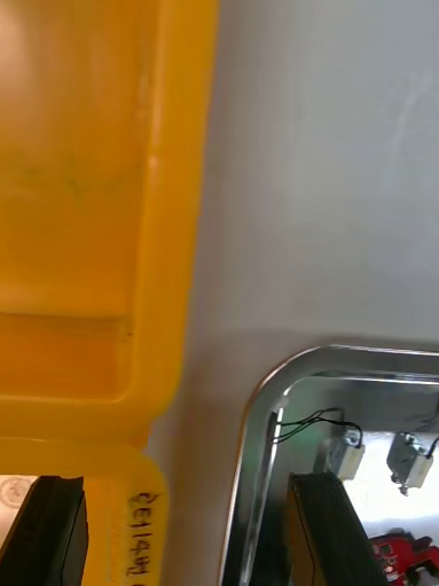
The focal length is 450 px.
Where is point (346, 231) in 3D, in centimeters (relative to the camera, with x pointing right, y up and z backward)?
(6.0, 2.9, -21.6)

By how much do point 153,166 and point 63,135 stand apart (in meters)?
0.075

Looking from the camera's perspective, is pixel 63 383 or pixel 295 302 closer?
pixel 63 383

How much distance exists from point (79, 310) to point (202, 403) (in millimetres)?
77

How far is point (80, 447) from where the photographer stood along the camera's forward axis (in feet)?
0.490

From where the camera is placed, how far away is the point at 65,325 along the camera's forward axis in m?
0.197

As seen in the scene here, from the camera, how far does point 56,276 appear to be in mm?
197

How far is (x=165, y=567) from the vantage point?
9.98 inches

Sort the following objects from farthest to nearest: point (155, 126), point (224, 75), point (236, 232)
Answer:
point (236, 232), point (224, 75), point (155, 126)

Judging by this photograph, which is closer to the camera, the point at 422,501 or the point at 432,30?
the point at 432,30

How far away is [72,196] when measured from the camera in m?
0.188

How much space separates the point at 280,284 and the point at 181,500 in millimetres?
127

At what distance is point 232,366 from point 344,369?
5.5 cm

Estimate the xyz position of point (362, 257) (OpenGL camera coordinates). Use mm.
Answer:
(69, 17, -221)

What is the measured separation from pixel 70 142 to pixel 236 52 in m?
0.079

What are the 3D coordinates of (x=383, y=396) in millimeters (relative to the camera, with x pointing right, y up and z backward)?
(85, -54, -242)

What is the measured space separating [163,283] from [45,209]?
0.083m

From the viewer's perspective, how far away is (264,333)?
22.4 cm

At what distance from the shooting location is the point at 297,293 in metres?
0.221

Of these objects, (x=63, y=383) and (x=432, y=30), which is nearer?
(x=63, y=383)

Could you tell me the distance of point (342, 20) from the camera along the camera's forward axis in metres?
0.189

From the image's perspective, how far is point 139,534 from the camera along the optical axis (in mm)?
162

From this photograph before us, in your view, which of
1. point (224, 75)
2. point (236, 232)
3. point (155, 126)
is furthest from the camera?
point (236, 232)
